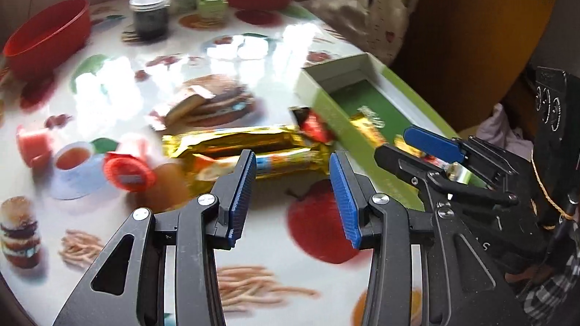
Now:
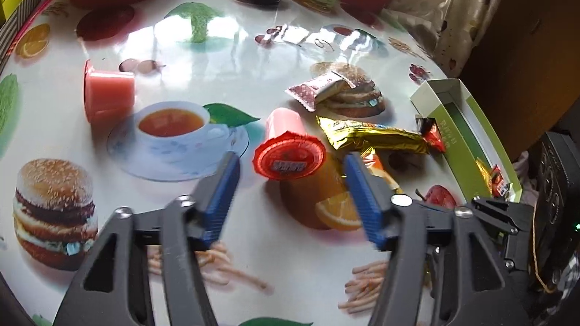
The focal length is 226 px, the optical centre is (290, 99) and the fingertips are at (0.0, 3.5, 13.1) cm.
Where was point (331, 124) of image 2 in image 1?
[169, 139]
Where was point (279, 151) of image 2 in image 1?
[110, 169]
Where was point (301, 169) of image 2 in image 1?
[141, 181]
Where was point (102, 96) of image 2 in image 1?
[30, 148]
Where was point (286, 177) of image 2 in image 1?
[138, 189]
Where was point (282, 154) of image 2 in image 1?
[116, 170]
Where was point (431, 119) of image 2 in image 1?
[305, 109]
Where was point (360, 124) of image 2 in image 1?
[202, 133]
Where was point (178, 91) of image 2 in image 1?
[82, 134]
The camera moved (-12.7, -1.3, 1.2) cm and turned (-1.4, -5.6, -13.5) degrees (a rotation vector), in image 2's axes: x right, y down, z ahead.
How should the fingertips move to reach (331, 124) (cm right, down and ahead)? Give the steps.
Match in image 1: (169, 139)
Lens distortion: too large to triangulate
Estimated depth ≈ 18.3 cm
Right of the camera = (x − centre x) × depth ÷ focal length = (331 − 290) × 18.3 ÷ 226 = 3.3 cm
Down from the camera = (y − centre y) × depth ÷ focal length = (124 − 99) × 18.3 ÷ 226 = 2.0 cm
From the fingertips = (right, down, depth) − fingertips = (3.3, 2.0, 18.3) − (0.0, 3.5, 13.1) = (3.3, -1.5, 5.2) cm
If I closed now, would that point be between the fingertips? no
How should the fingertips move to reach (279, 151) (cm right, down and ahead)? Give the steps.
Match in image 1: (110, 169)
Lens distortion: too large to triangulate
Estimated depth ≈ 13.3 cm
Right of the camera = (x − centre x) × depth ÷ focal length = (279 − 290) × 13.3 ÷ 226 = -0.6 cm
Down from the camera = (y − centre y) × depth ÷ focal length = (151 − 99) × 13.3 ÷ 226 = 3.1 cm
From the fingertips = (right, down, depth) − fingertips = (-0.6, 3.1, 13.3) − (0.0, 3.5, 13.1) = (-0.6, -0.4, 0.2) cm
If I closed now, would that point be between the fingertips? yes
